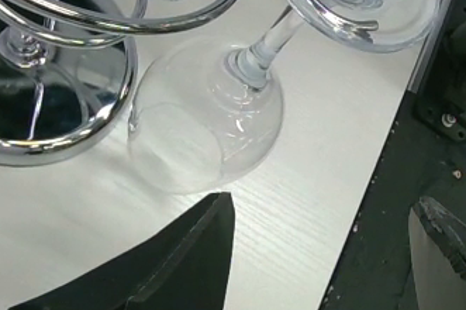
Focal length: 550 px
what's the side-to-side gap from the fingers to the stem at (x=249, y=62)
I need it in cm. 3.1 left
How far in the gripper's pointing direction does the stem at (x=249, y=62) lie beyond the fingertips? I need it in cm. 10.0
